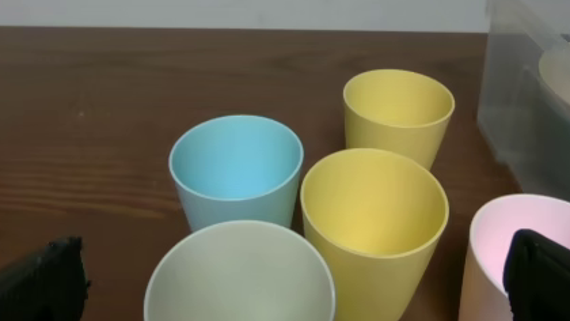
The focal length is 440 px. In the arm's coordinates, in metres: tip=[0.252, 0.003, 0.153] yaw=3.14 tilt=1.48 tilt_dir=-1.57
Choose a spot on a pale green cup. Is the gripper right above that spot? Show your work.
Pale green cup: at (239, 290)
Going straight down, the gripper lands: below the picture
Error right in the picture ≈ -0.020 m
Error up in the picture ≈ 0.074 m
Picture right, in the arm's axes = (cos(yaw), sin(yaw)) = (cos(3.14), sin(3.14)) = (-1.000, 0.002)
Picture up, in the arm's axes = (-sin(yaw), cos(yaw)) = (-0.002, -1.000)
Move = error right × picture right + error up × picture up = -0.020 × (-1.000, 0.002) + 0.074 × (-0.002, -1.000) = (0.020, -0.074) m
Goal = tip + move = (0.252, 0.003) + (0.020, -0.074) = (0.272, -0.071) m
Distance to move = √(0.020² + (-0.074)²) = 0.077 m
Lined up (within 0.02 m)? 0.077 ≥ 0.02, so no
